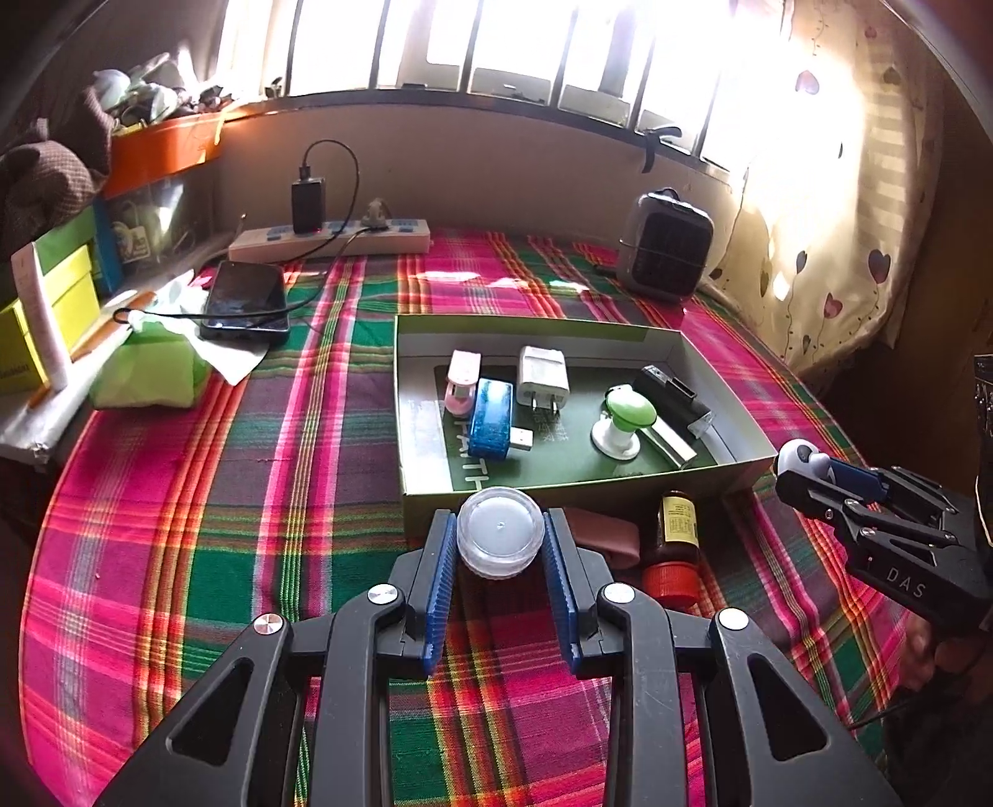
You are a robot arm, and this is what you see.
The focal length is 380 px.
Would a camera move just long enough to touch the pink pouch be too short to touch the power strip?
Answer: yes
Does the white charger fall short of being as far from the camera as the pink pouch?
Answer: no
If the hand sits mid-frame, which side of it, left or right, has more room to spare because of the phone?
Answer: right
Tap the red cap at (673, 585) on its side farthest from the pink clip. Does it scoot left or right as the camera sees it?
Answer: left
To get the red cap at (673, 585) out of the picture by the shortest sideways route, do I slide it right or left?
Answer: right
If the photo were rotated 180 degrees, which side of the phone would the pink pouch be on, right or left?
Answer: left
